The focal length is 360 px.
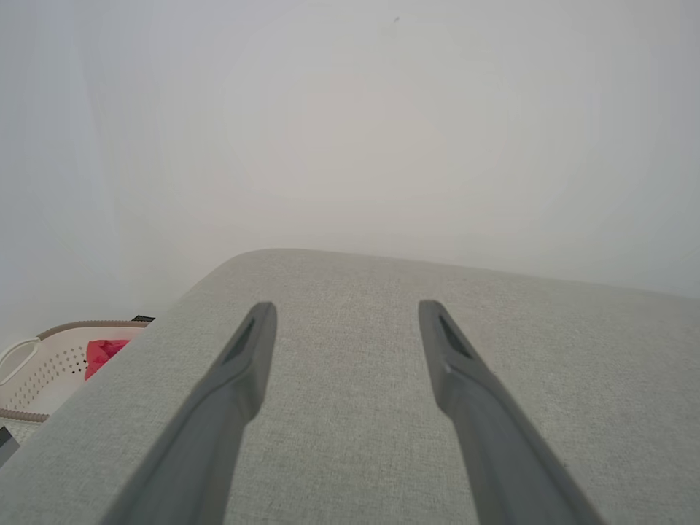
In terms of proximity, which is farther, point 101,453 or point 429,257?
point 429,257

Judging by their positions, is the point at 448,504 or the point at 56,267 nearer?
the point at 448,504

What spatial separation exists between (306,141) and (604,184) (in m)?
0.536

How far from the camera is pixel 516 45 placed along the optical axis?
0.529 meters

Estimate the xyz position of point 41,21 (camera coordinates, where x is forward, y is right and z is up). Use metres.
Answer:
(0.559, -0.516, 0.403)

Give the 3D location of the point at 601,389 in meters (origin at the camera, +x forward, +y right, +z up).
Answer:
(0.294, 0.208, -0.105)

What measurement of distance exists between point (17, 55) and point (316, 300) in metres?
0.635

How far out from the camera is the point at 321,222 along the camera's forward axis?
73.2 centimetres

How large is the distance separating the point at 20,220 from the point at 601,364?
85.1 centimetres

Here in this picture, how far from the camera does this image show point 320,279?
1.477 ft

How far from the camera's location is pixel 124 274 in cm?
88.3

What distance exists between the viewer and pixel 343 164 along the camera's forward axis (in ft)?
2.194

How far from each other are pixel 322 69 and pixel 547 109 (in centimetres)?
37.7

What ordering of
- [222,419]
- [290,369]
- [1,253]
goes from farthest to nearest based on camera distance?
[1,253] → [290,369] → [222,419]

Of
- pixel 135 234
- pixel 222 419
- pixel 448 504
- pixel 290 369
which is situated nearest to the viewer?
pixel 222 419

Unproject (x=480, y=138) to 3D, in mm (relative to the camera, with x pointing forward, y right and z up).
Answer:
(611, 225, 213)

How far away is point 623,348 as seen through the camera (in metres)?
0.337

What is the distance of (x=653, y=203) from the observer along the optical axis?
61.9 cm

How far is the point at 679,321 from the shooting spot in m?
0.380

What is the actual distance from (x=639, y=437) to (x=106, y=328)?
0.853 m

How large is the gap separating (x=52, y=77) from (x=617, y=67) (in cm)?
94.0

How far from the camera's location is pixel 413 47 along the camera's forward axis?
0.553 m

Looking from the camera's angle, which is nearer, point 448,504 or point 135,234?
point 448,504
